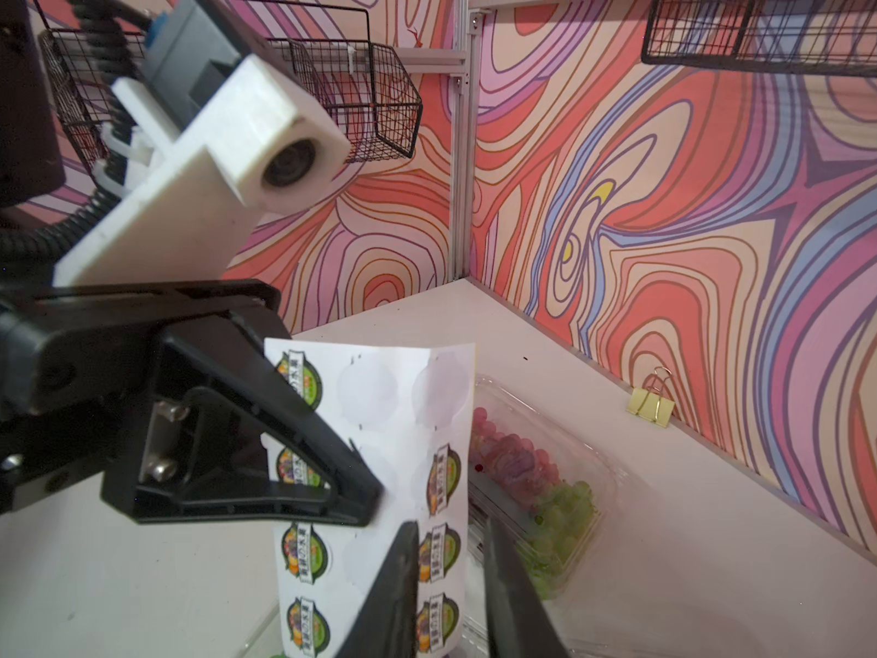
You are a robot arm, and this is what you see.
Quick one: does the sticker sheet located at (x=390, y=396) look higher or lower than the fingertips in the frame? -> Higher
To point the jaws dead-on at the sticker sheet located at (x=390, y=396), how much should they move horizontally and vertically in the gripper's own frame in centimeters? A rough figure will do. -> left by 2, then up by 2
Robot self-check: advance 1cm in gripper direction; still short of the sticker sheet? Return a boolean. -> True
